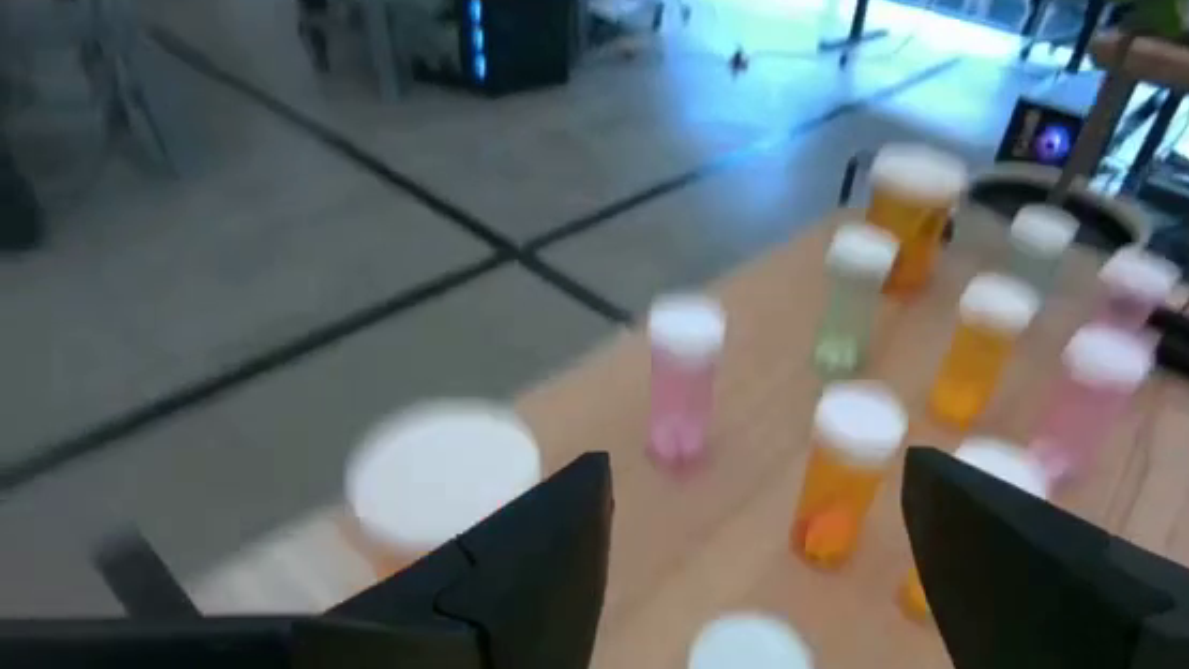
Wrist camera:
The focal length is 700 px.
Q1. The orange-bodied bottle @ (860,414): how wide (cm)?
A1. 2.2 cm

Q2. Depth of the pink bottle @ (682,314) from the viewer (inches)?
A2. 9.6 in or so.

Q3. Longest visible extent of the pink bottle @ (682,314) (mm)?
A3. It's 65 mm long.

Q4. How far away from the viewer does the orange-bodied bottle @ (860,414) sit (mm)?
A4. The camera is 211 mm from the orange-bodied bottle @ (860,414).

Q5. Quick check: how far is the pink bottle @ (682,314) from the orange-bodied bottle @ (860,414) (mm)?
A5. I get 71 mm.

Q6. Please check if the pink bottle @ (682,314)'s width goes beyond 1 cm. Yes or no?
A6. Yes.

